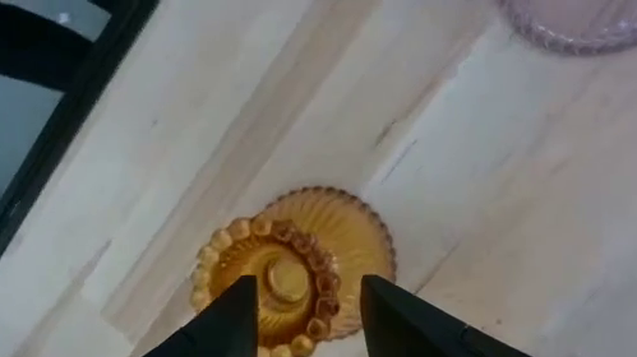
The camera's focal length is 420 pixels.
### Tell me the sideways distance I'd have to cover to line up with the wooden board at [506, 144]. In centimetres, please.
It's 8.3 centimetres right.

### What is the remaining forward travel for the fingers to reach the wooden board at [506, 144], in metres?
0.075 metres in the pointing direction.

